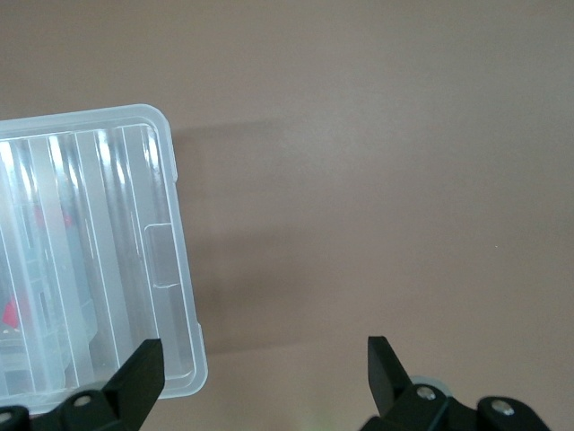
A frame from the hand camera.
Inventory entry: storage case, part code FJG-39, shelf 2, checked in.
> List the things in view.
Clear plastic case, black gripper fingers, plain tan surface
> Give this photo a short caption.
Clear plastic case near a robot gripper
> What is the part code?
The part code is FJG-39.
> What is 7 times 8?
56
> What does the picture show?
A clear plastic case with something pink inside lies on a plain tan surface, with two black gripper fingers at the bottom edge.
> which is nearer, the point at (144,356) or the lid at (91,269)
the point at (144,356)
